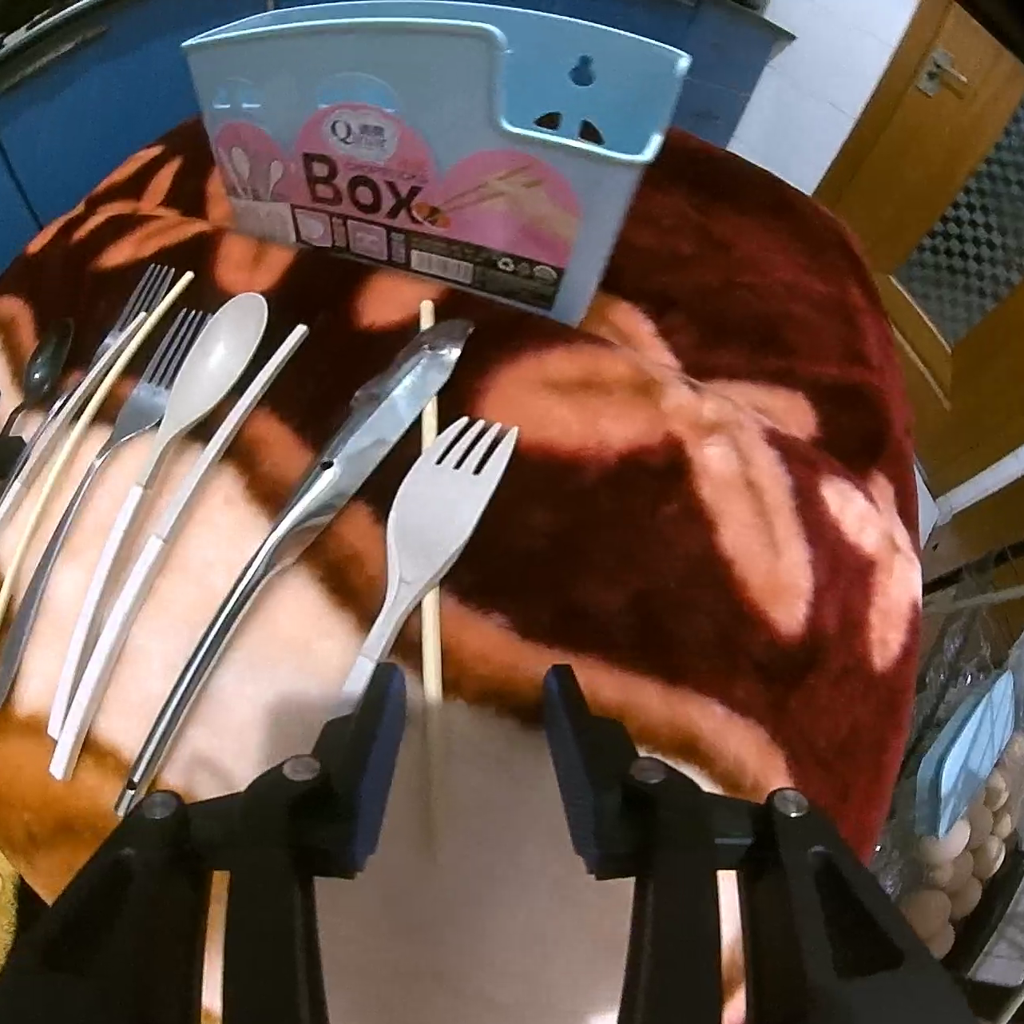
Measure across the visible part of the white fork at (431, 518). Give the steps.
Real size ≈ 9.0 cm
Opposite edges: (342, 688), (483, 420)
Size in the image = √((483 − 342)² + (688 − 420)²) = 303 px
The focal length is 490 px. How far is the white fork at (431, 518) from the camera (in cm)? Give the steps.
Depth = focal length × real size ÷ size in the image = 490 × 9.0 ÷ 303 = 14.6 cm
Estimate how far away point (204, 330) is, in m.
0.148
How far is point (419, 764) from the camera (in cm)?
12.2
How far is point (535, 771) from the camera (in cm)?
12.3
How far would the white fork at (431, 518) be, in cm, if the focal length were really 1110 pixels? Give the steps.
Depth = focal length × real size ÷ size in the image = 1110 × 9.0 ÷ 303 = 33.0 cm
